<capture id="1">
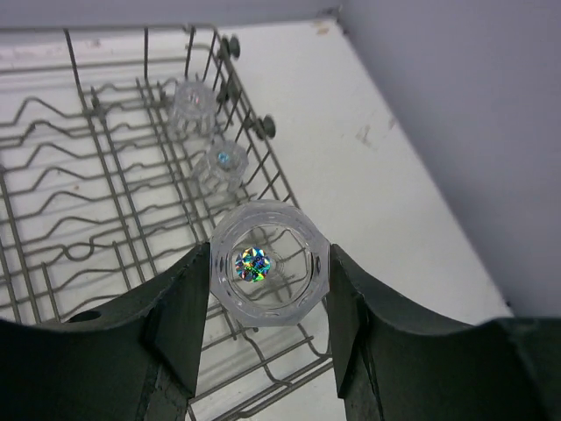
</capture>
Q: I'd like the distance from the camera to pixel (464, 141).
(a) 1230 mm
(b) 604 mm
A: (b) 604 mm
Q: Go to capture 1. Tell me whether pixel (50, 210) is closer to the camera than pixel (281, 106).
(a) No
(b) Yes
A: (b) Yes
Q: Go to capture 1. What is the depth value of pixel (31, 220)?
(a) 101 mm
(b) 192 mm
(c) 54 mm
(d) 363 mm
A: (d) 363 mm
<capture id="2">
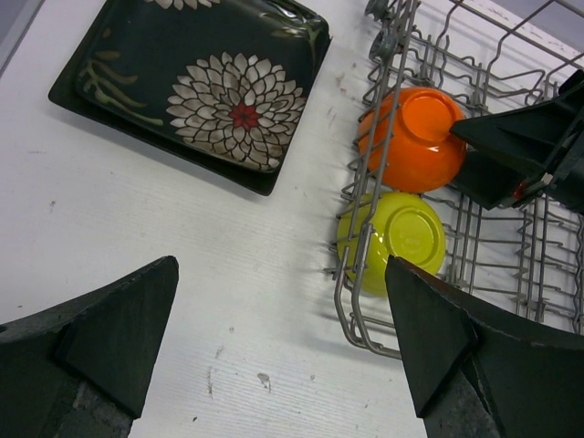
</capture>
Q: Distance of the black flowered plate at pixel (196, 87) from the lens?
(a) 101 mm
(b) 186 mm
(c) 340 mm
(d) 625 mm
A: (c) 340 mm
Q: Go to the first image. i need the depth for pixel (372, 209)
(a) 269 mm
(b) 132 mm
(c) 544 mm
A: (c) 544 mm
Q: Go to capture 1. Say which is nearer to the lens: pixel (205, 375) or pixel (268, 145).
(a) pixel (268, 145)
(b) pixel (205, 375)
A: (b) pixel (205, 375)
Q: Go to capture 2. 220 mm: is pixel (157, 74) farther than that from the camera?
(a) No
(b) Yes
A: (b) Yes
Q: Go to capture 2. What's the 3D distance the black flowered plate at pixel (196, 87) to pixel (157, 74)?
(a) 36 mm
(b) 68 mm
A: (a) 36 mm
